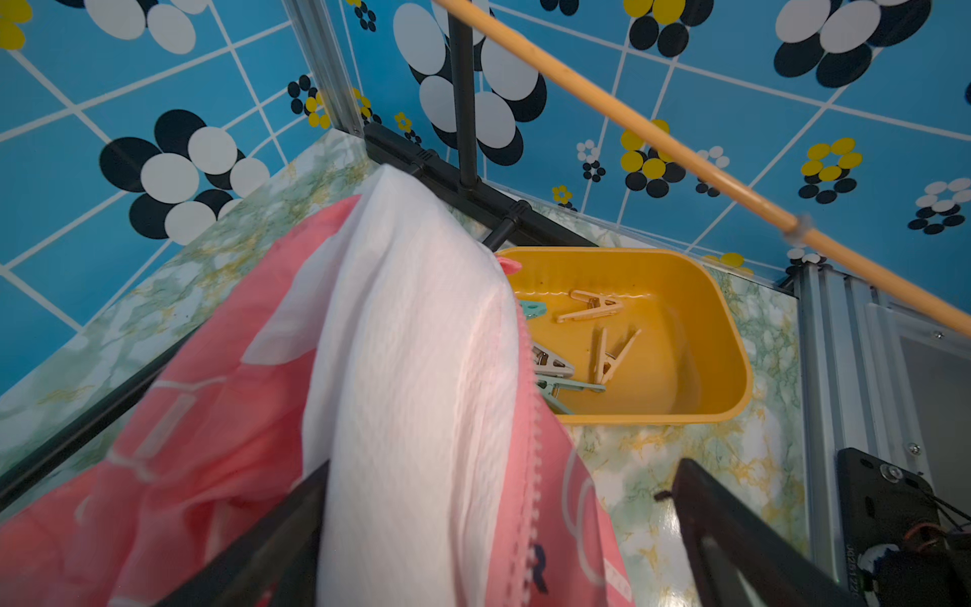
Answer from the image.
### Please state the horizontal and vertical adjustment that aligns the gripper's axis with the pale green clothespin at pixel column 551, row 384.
Shift 1.9 in right and 5.6 in down.

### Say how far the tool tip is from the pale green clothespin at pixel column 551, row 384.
Estimated at 9.6 in.

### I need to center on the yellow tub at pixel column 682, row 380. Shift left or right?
It's right for the yellow tub at pixel column 682, row 380.

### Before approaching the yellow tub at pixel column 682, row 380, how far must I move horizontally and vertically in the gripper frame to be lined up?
You'd move 7.3 in right and 6.0 in down.

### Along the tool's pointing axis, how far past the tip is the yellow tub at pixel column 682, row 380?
The yellow tub at pixel column 682, row 380 is 8.2 in ahead.

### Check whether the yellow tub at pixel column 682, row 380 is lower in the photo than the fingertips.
No.

